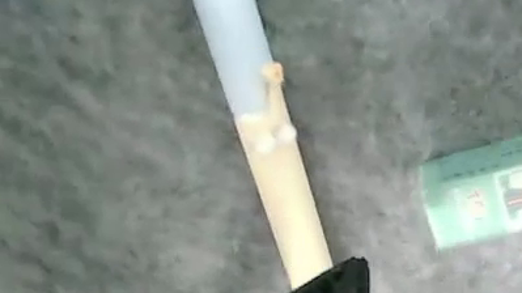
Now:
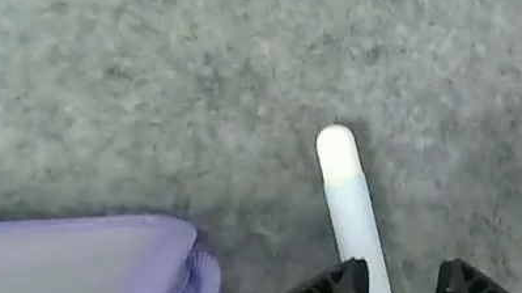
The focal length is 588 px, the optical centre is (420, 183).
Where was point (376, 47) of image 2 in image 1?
out of view
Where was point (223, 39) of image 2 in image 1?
out of view
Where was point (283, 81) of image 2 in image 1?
out of view
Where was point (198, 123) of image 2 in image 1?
out of view
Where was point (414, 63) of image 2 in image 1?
out of view
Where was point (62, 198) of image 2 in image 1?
out of view
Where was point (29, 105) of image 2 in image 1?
out of view
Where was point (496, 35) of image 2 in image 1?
out of view
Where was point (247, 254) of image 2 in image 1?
out of view
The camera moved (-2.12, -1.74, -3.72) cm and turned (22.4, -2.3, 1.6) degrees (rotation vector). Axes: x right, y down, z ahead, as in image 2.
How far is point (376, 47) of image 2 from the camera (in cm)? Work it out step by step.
Same point in image 1: out of view, so can't triangulate
Depth by eye ≈ 17.3 cm
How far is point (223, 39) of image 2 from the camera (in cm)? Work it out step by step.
Same point in image 1: out of view, so can't triangulate
Depth by eye ≈ 17.5 cm
